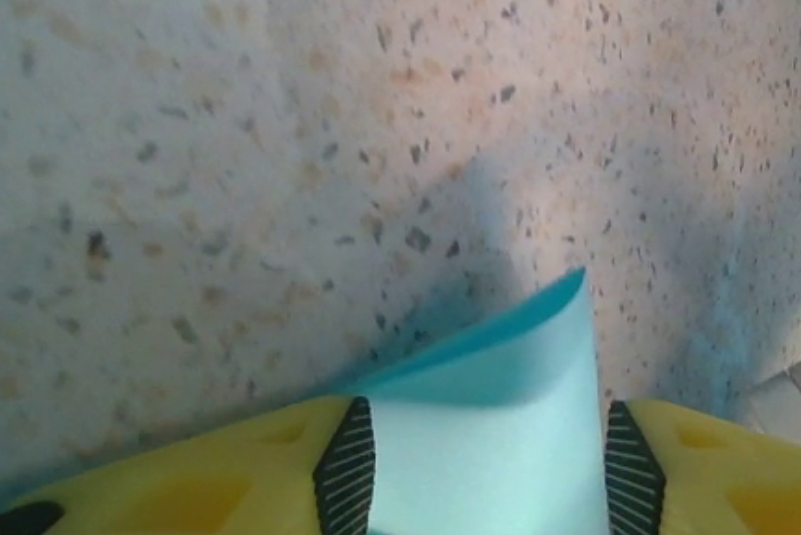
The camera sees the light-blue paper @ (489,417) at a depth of 112 mm.
